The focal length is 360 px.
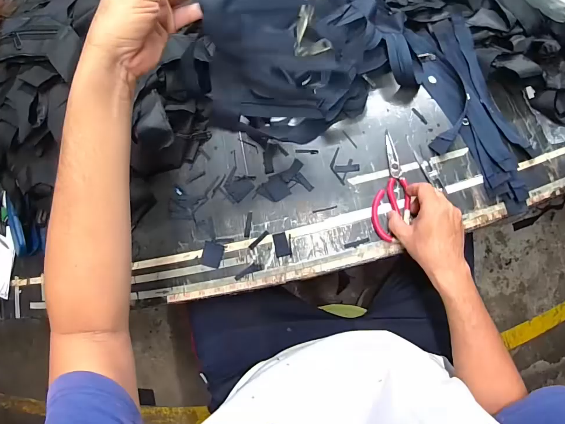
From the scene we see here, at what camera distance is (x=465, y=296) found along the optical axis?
0.418 m

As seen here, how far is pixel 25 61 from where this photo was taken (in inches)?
17.58

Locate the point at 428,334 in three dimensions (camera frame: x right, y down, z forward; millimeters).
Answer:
(250, 213, 552)

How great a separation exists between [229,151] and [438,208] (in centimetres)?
36.0

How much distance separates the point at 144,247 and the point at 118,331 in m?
0.269

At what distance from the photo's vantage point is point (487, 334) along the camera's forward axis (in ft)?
1.292

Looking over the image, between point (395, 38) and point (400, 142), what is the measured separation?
0.193 m

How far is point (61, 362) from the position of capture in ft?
0.890

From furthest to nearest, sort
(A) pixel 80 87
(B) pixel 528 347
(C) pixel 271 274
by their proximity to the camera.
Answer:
1. (B) pixel 528 347
2. (C) pixel 271 274
3. (A) pixel 80 87

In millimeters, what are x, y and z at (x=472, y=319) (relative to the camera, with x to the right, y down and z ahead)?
(248, 146, 408)

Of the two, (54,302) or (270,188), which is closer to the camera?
(54,302)

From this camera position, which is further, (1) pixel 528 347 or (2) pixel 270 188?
(1) pixel 528 347

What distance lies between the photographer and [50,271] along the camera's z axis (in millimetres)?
280

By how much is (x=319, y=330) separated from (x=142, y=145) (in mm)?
424

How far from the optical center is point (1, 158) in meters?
0.527

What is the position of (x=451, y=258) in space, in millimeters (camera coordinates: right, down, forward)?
(227, 66, 442)

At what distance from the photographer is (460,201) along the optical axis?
543 millimetres

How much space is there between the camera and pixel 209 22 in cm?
31.1

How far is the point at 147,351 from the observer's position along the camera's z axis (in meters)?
1.234

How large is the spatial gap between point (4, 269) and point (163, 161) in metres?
0.420

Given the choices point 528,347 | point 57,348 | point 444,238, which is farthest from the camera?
point 528,347

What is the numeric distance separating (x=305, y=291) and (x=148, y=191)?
0.740 m

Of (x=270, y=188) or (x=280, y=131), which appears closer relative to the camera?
(x=280, y=131)
